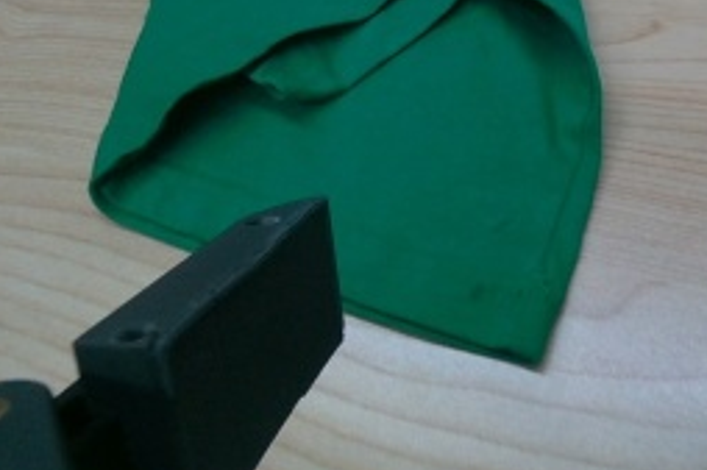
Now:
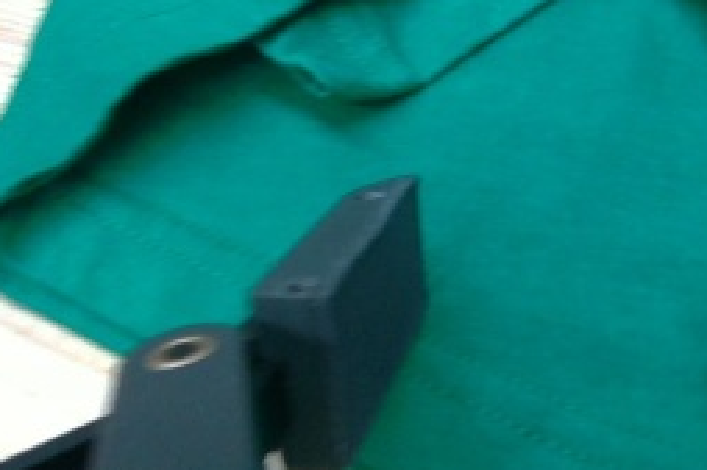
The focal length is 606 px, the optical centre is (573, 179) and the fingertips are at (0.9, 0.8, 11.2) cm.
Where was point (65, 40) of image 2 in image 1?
[139, 79]
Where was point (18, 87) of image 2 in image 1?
[115, 106]
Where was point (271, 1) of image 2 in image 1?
[252, 47]
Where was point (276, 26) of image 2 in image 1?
[256, 61]
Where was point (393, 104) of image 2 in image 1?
[328, 101]
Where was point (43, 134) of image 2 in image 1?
[130, 131]
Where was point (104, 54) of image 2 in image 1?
[160, 85]
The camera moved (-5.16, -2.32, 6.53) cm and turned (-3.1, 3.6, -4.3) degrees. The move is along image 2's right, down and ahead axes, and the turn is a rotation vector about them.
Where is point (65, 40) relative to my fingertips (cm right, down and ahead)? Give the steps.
Same point in image 1: (139, 79)
Lens distortion: small, but there's too little parallax to triangulate reliably
Depth ≈ 11.6 cm
Right of the camera = (x − centre x) × depth ÷ focal length = (65 − 573) × 11.6 ÷ 606 = -9.7 cm
Down from the camera = (y − centre y) × depth ÷ focal length = (40 − 179) × 11.6 ÷ 606 = -2.7 cm
Offset = (right, down, depth) − fingertips = (-9.7, -2.7, 11.6) − (0.9, 0.8, 11.2) = (-10.6, -3.5, 0.4) cm
If I closed now, would that point be between the fingertips? no
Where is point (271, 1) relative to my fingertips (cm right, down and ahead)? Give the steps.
Same point in image 1: (252, 47)
Lens distortion: small
With the camera's turn undone = (252, 47) rotated by (3.1, -3.6, 4.3) degrees = (209, -20)
Shift in x = 209 − 271 = -62 px
Pixels from centre = 209 − 573 = -364 px
Depth = (focal length × move right − pixels from centre × move ahead) ÷ shift = (606 × (-5.16) − (-364) × 6.53) ÷ (-62) = (-3126.96 − (-2376.92)) ÷ (-62) = -750.04 ÷ (-62) = 12.1 cm
Right of the camera = (x − centre x) × depth ÷ focal length = (271 − 573) × 12.1 ÷ 606 = -6.0 cm
Down from the camera = (y − centre y) × depth ÷ focal length = (1 − 179) × 12.1 ÷ 606 = -3.6 cm
Offset = (right, down, depth) − fingertips = (-6.0, -3.6, 12.1) − (0.9, 0.8, 11.2) = (-6.9, -4.4, 0.9) cm
If I closed now, would that point be between the fingertips? no
